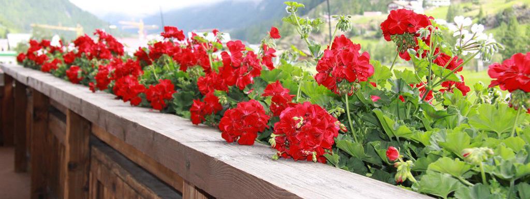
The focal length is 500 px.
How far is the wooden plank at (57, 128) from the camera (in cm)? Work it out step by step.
Opposite edges: (50, 113), (65, 144)
Physical size ≈ 18.9 cm
Size in the image = √((65 − 50)² + (144 − 113)²) = 34 px
Distance = focal length × physical size ÷ size in the image = 500 × 18.9 ÷ 34 = 277.9 cm
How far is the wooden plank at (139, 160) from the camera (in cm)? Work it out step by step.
Opposite edges: (91, 126), (183, 186)
Physical size ≈ 33.9 cm
Size in the image = √((183 − 91)² + (186 − 126)²) = 110 px
Distance = focal length × physical size ÷ size in the image = 500 × 33.9 ÷ 110 = 154.1 cm
